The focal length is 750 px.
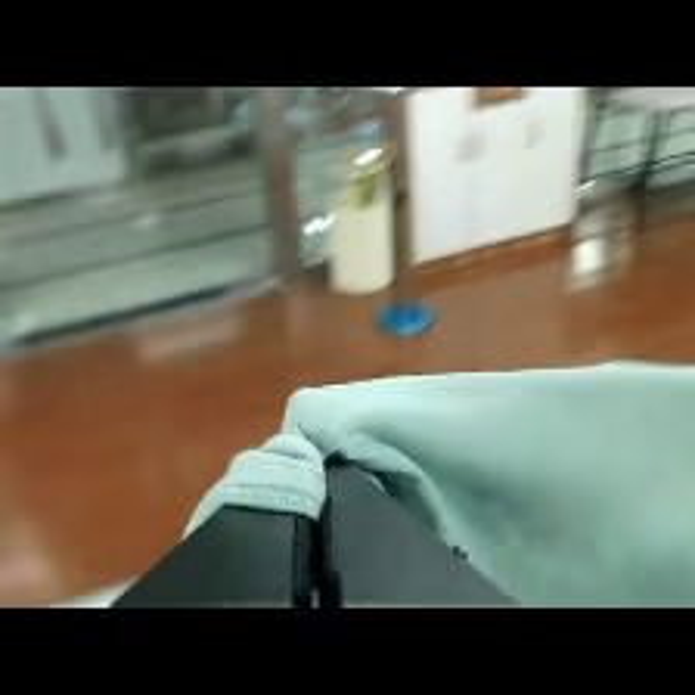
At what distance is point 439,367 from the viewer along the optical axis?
1.322m

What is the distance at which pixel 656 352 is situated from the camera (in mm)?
1320
